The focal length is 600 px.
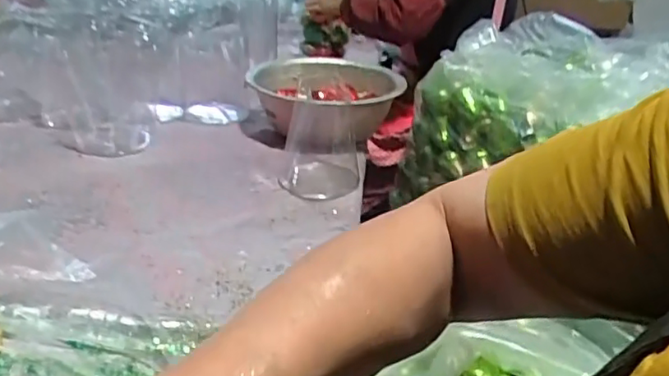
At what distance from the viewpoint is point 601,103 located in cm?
93.2

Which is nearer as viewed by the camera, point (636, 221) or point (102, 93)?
point (636, 221)

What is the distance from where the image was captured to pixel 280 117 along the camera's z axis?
1.047 metres

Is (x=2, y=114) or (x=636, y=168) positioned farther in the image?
(x=2, y=114)

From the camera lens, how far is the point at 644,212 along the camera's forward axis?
236 mm

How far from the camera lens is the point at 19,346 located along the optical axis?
22.77 inches

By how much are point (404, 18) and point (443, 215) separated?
1.131 m

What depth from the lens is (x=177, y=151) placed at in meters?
1.034

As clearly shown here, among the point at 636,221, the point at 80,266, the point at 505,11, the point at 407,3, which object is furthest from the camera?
the point at 505,11

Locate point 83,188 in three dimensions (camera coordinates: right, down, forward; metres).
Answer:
(-0.368, 0.001, 0.885)

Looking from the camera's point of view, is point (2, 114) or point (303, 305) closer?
point (303, 305)

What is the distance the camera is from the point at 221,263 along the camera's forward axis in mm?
719

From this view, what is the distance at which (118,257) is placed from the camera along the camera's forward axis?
0.704 metres

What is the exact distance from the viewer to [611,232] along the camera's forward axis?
0.247 m

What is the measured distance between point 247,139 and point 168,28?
74.9cm

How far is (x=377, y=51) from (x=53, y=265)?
1397 mm

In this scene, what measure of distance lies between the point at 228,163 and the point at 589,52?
776mm

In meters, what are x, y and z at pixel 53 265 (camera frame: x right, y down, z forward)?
(-0.293, 0.081, 0.630)

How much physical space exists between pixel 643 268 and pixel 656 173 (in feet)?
0.132

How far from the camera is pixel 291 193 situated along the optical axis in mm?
902

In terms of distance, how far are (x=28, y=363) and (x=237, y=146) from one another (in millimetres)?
555

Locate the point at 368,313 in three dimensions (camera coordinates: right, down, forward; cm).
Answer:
(1.5, 5.6, 27.0)

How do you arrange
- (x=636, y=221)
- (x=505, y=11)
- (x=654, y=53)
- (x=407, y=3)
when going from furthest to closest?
(x=505, y=11) > (x=407, y=3) > (x=654, y=53) > (x=636, y=221)
